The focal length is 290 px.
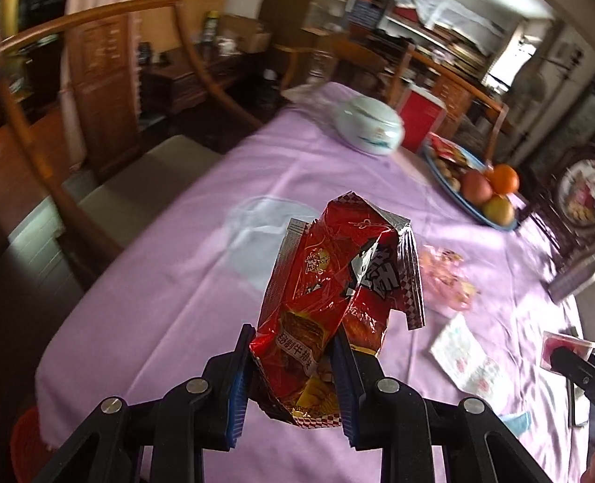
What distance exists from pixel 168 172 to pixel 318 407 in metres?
0.741

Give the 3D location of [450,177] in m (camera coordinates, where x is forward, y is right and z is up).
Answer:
(0.559, 0.337, 0.146)

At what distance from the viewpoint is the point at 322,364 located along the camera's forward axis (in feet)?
0.346

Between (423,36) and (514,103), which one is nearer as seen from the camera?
(514,103)

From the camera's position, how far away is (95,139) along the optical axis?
563 mm

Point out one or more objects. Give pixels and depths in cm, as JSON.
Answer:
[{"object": "tabletop", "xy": [181, 297], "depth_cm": 25.8}, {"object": "red snack bag", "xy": [330, 305], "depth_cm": 10.8}]

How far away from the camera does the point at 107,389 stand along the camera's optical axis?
178 mm

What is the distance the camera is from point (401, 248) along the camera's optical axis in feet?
0.406

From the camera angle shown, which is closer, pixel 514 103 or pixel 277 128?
pixel 277 128

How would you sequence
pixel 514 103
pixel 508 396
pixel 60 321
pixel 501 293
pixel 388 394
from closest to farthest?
1. pixel 388 394
2. pixel 508 396
3. pixel 501 293
4. pixel 60 321
5. pixel 514 103

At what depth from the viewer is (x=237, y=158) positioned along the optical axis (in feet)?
1.319

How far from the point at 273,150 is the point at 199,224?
0.635 feet

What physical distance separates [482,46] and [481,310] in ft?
17.119

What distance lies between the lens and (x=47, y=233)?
101.2 cm

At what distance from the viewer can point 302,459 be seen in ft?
0.644

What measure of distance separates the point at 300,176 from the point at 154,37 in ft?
5.950

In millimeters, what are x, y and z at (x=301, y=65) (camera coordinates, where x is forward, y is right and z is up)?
(1506, 27, 1070)

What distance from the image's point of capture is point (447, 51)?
361.2cm
